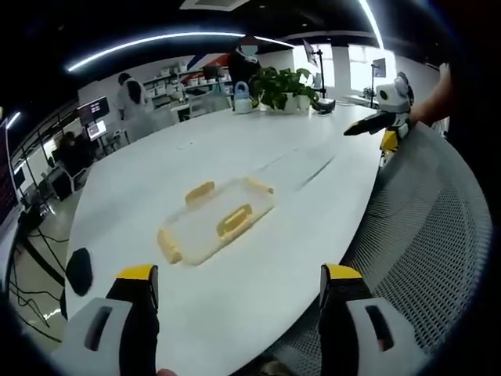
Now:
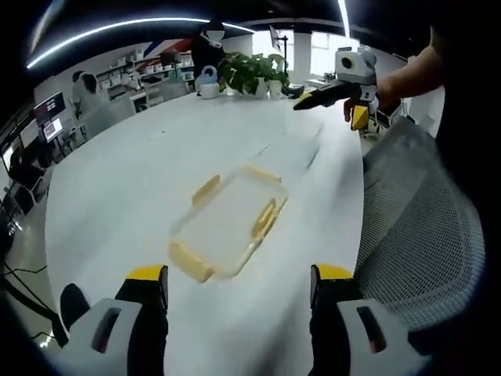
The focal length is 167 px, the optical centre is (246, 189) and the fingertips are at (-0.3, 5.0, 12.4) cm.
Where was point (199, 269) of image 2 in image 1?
[170, 252]
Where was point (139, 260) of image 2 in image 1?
[136, 244]
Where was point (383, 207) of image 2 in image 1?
[385, 224]
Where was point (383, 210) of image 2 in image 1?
[384, 226]
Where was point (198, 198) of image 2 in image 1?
[190, 199]
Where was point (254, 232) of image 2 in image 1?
[219, 230]
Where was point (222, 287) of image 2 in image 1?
[187, 271]
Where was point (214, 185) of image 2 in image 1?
[207, 190]
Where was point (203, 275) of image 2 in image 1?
[172, 257]
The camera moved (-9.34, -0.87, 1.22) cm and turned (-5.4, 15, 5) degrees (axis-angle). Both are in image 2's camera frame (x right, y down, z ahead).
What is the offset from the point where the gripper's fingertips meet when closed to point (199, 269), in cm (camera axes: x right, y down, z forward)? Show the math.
Match in image 1: (170, 252)
Lens distortion: too large to triangulate
Depth ≈ 16.2 cm
Right of the camera ≈ -5.2 cm
Down from the camera ≈ 8.8 cm
From the fingertips = (right, down, depth) - fingertips = (-5.2, 8.8, 16.2) - (-0.3, 5.0, 12.4) = (-4.9, 3.8, 3.8) cm
If I closed now, would that point be between the fingertips? no
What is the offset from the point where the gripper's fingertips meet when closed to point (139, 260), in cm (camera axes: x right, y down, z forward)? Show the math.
Match in image 1: (136, 244)
Lens distortion: too large to triangulate
Depth ≈ 17.3 cm
Right of the camera ≈ -14.2 cm
Down from the camera ≈ 9.5 cm
From the fingertips = (right, down, depth) - fingertips = (-14.2, 9.5, 17.3) - (-0.3, 5.0, 12.4) = (-13.9, 4.5, 4.9) cm
If I closed now, would that point be between the fingertips? no
